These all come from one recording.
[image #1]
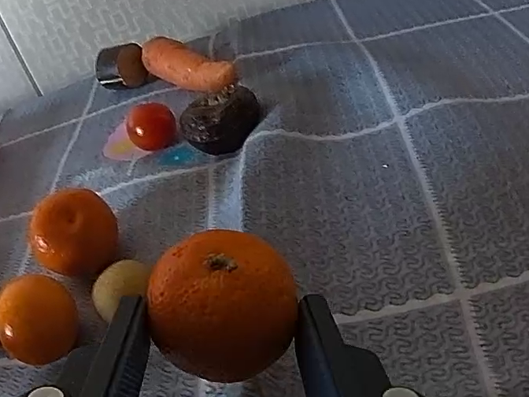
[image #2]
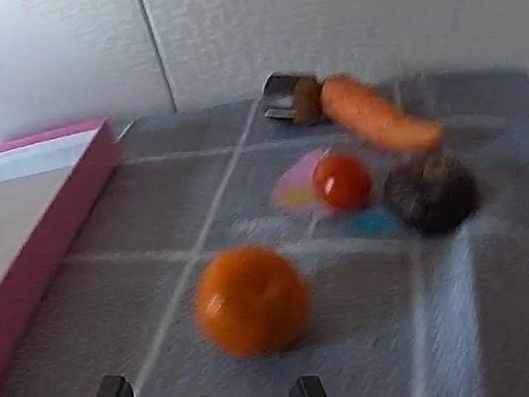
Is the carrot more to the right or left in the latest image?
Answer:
Right.
